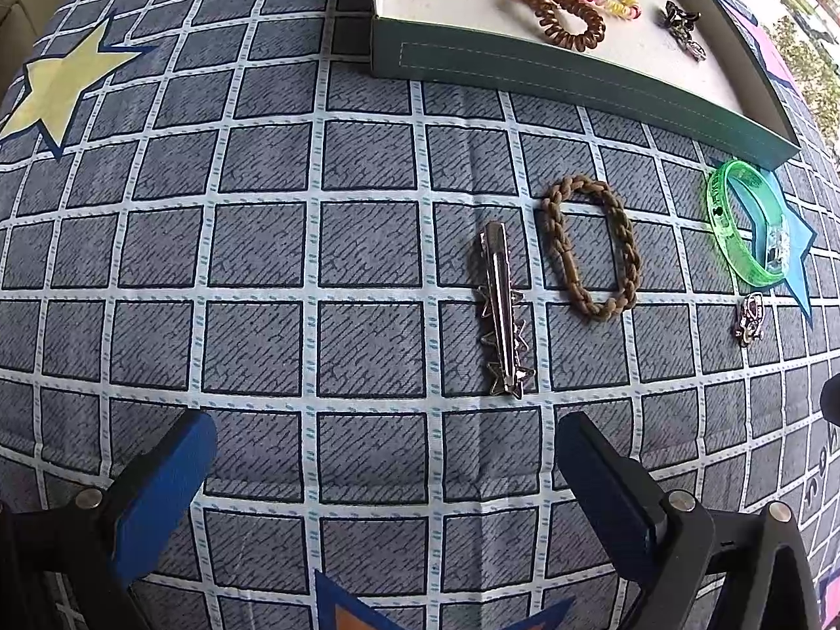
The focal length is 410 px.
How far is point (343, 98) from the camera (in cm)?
16.5
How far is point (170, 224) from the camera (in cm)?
14.9
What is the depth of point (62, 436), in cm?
12.5
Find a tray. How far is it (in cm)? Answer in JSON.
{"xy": [494, 50], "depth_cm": 14.5}
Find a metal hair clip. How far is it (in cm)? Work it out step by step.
Position in the image: (504, 338)
Opposite edges: (487, 222), (513, 395)
Size in the image = √((513 - 487)² + (395 - 222)²) = 175 px
Actual size ≈ 6.4 cm
Distance from the camera = focal length · actual size / size in the image = 410 · 6.4 / 175 = 15.0 cm
